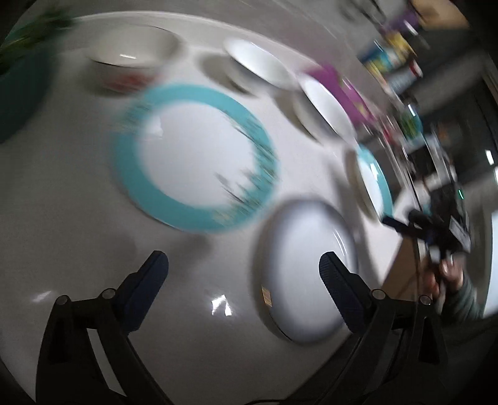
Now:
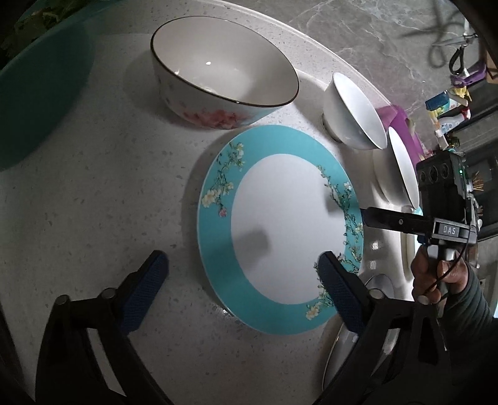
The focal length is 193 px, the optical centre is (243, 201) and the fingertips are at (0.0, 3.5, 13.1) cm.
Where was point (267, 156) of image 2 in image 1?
[173, 106]
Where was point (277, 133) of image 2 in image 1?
[180, 90]
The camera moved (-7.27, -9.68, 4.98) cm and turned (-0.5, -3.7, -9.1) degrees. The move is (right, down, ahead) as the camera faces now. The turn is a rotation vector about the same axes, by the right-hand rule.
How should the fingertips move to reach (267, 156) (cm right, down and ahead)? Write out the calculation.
Same point in image 1: (173, 106)
Lens distortion: too large to triangulate
Depth by eye ≈ 18.0 cm
Right of the camera = (x − centre x) × depth ÷ focal length = (267 − 243) × 18.0 ÷ 193 = 2.2 cm
Down from the camera = (y − centre y) × depth ÷ focal length = (156 − 201) × 18.0 ÷ 193 = -4.2 cm
Offset = (right, down, depth) − fingertips = (2.2, -4.2, 18.0) − (0.0, 3.5, 13.1) = (2.2, -7.7, 4.9) cm
Between the fingers? no
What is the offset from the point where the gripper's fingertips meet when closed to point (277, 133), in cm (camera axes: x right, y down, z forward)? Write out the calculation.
Same point in image 1: (180, 90)
Lens distortion: too large to triangulate
Depth by eye ≈ 18.4 cm
Right of the camera ≈ 3.4 cm
Down from the camera ≈ -6.8 cm
Offset = (right, down, depth) − fingertips = (3.4, -6.8, 18.4) − (0.0, 3.5, 13.1) = (3.4, -10.3, 5.3) cm
Between the fingers? no
